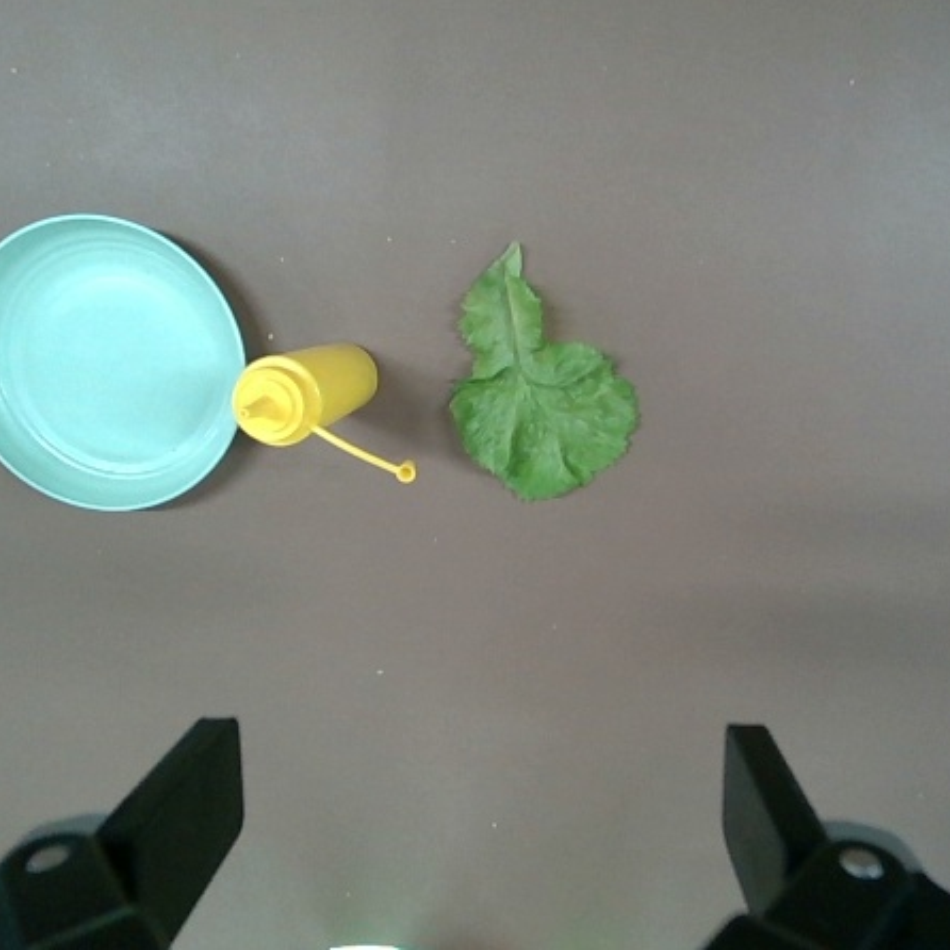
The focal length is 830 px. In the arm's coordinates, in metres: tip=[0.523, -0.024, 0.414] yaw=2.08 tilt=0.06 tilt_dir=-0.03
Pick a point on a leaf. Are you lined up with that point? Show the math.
Leaf: pixel (546, 416)
Going straight down, the gripper lands at: (539, 432)
Gap right in the picture ≈ 0.005 m
Gap up in the picture ≈ 0.011 m
Picture right, in the arm's axes = (cos(yaw), sin(yaw)) = (cos(2.08), sin(2.08)) = (-0.487, 0.873)
Picture up, in the arm's axes = (-sin(yaw), cos(yaw)) = (-0.873, -0.487)
Move = gap right · picture right + gap up · picture up = 0.005 · (-0.487, 0.873) + 0.011 · (-0.873, -0.487) = (-0.012, -0.001) m
New position = tip + move = (0.523, -0.024) + (-0.012, -0.001) = (0.511, -0.025) m
Distance to move = √((-0.012)² + (-0.001)²) = 0.012 m
Lined up (within 0.02 m)? 0.012 < 0.02, so yes
